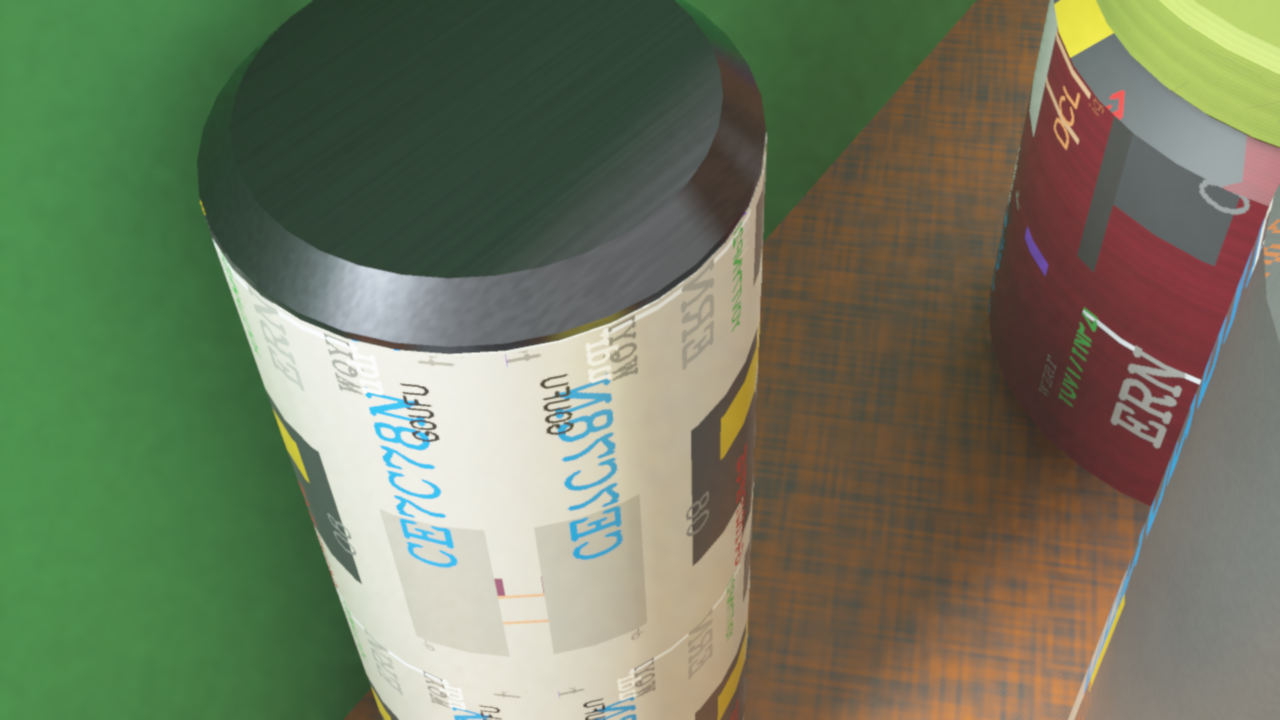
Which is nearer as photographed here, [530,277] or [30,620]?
[530,277]

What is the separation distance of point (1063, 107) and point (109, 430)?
0.472 ft

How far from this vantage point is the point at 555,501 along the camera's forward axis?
149mm

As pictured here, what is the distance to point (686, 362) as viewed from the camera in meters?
0.144

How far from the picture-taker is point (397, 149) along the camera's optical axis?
0.459 feet

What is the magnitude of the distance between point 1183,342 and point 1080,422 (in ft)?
0.107

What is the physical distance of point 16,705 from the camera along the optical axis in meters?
0.181

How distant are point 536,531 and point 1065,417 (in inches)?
5.56

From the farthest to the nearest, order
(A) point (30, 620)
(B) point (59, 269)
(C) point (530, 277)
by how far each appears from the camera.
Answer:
1. (A) point (30, 620)
2. (B) point (59, 269)
3. (C) point (530, 277)

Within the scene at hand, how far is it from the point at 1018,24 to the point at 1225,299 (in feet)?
0.479

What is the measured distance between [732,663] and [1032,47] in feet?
0.643

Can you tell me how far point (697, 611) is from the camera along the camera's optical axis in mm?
181

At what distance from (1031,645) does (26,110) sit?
7.02 inches

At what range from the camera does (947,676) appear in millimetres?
253

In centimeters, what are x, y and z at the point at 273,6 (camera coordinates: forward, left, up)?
(16.5, 3.8, 3.7)

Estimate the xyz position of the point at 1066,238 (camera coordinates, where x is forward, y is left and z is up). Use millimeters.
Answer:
(245, -66, 19)

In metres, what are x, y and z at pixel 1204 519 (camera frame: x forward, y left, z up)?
(0.160, -0.058, -0.016)

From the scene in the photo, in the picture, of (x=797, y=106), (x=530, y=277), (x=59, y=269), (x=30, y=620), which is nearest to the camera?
(x=530, y=277)

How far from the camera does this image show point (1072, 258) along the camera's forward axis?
0.805 feet

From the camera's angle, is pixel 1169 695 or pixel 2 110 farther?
pixel 1169 695

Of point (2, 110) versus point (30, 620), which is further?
point (30, 620)

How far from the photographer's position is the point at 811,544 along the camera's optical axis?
0.270 m

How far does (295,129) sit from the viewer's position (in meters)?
0.142
